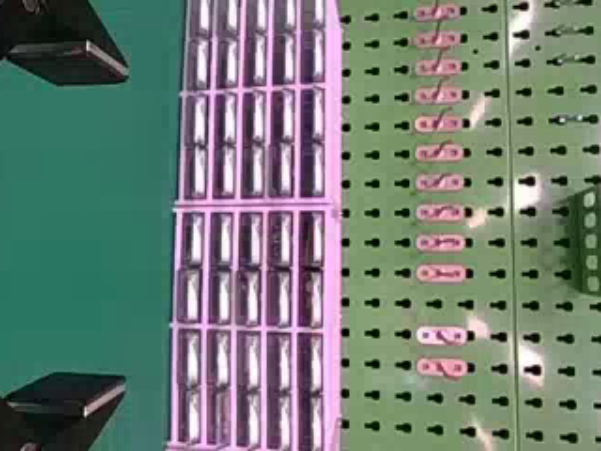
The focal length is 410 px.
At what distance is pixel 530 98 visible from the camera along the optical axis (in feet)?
2.11

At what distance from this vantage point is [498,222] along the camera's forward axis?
2.091 feet

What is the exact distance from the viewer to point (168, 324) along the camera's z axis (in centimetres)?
57.2

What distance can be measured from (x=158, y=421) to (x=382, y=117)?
577mm

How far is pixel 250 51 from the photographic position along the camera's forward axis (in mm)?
587

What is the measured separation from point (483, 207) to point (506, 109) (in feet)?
0.55

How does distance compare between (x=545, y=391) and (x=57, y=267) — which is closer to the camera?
(x=57, y=267)

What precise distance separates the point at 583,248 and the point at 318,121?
1.432ft

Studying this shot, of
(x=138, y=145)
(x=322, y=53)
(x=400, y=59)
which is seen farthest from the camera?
(x=400, y=59)

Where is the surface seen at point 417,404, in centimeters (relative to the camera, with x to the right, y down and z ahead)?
(18.9, 28.9, 63.8)

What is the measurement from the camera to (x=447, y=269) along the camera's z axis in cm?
64.5

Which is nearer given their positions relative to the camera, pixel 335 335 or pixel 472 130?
pixel 335 335

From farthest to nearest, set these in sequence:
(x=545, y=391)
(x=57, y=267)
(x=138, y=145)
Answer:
(x=545, y=391) → (x=138, y=145) → (x=57, y=267)

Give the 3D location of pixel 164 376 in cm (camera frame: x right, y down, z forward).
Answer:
(-18.6, 20.8, 56.2)

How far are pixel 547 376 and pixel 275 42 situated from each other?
648mm

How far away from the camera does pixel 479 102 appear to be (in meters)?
0.66

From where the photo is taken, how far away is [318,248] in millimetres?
533

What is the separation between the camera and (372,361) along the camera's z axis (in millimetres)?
676

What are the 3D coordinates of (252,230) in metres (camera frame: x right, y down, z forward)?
(-0.064, 0.006, 0.555)

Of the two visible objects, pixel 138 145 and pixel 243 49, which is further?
pixel 243 49

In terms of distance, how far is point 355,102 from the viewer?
2.305ft

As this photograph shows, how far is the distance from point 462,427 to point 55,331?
58.2 centimetres

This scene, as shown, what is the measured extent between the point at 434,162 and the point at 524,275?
231 millimetres
